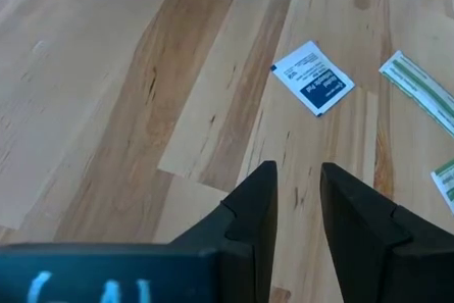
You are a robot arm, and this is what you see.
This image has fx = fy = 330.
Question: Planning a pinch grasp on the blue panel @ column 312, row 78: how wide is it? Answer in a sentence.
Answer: The true width of the blue panel @ column 312, row 78 is 5.1 cm.

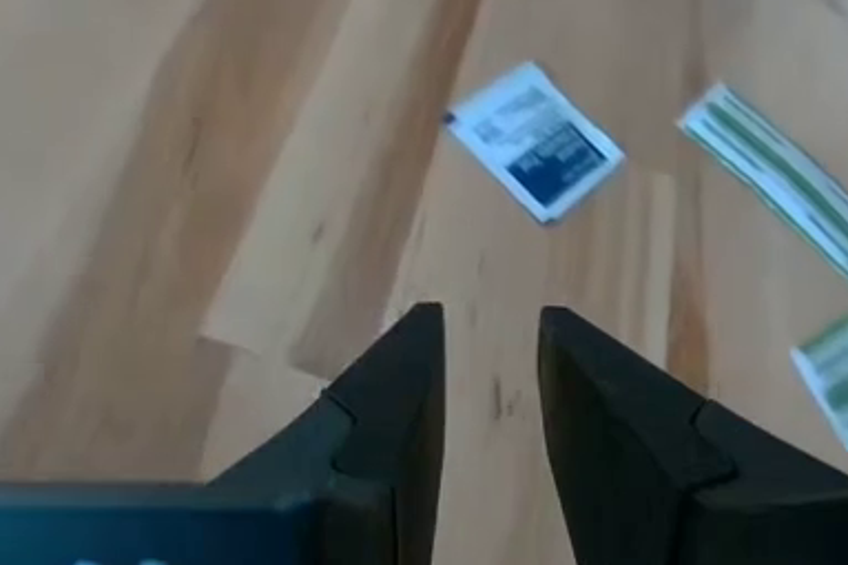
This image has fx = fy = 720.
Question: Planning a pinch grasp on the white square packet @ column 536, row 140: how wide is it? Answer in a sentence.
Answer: The true width of the white square packet @ column 536, row 140 is 5.1 cm.

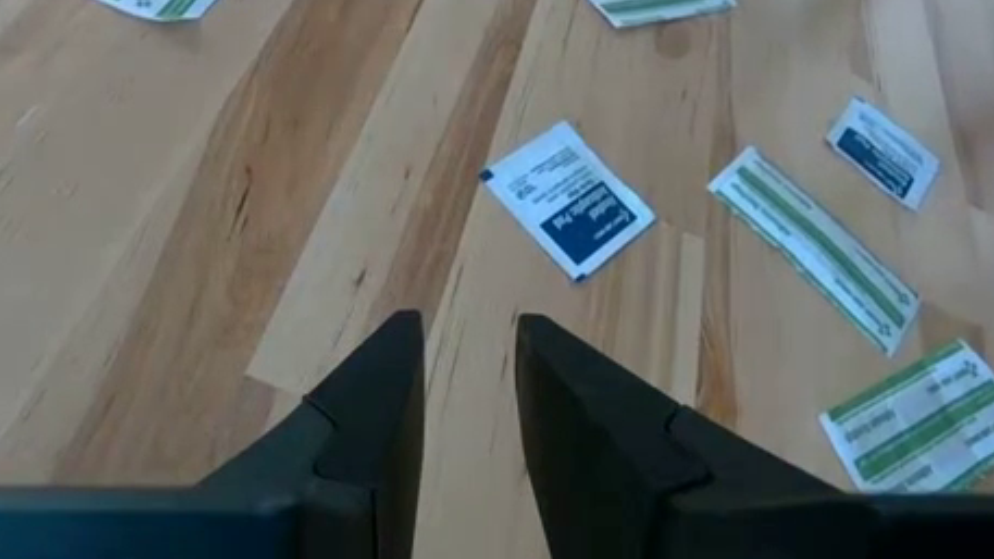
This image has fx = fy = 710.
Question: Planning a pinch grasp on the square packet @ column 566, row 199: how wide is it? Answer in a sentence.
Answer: The true width of the square packet @ column 566, row 199 is 5.1 cm.

